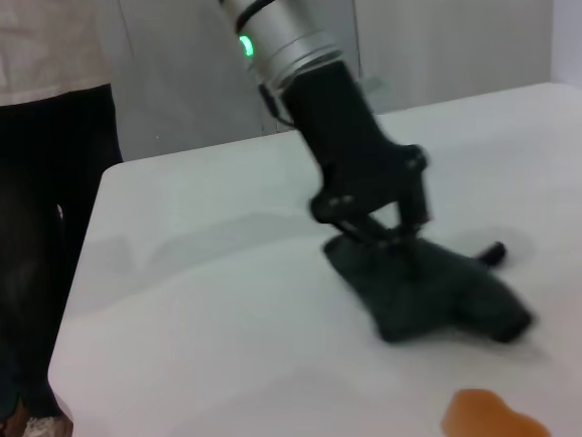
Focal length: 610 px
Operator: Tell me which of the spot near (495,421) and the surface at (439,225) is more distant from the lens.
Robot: Given the spot near (495,421) and the surface at (439,225), the farther one from the lens is the surface at (439,225).
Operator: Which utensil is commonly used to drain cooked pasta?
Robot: A colander.
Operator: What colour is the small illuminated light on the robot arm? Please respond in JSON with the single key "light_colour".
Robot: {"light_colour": "green"}
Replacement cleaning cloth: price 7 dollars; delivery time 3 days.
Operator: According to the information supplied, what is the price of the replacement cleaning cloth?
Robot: The replacement cleaning cloth costs 7 dollars.
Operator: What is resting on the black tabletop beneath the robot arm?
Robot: The tabletop is white rather than black, and a dark cloth is resting on it beneath the arm.
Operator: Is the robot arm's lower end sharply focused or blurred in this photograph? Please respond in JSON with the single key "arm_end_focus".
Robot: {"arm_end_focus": "blurred"}
